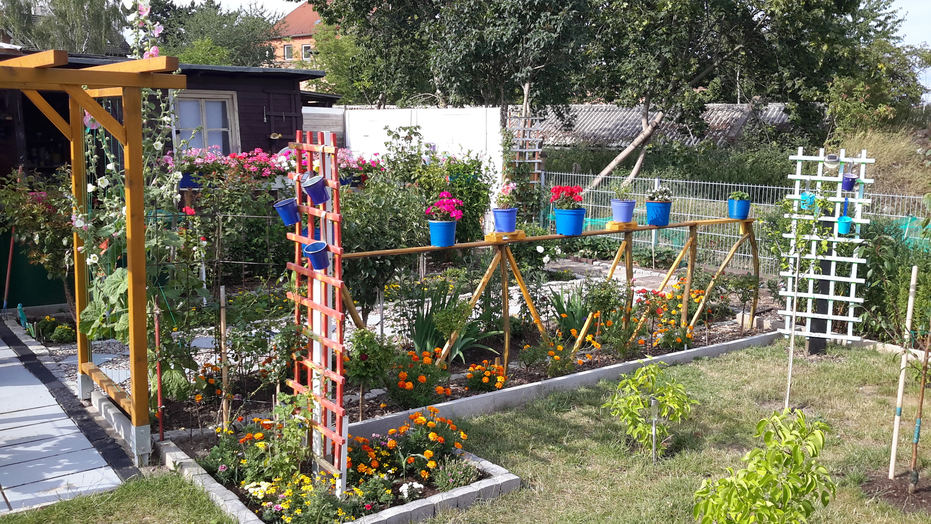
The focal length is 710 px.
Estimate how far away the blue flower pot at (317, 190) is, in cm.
334.8
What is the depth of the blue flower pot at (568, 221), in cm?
563.7
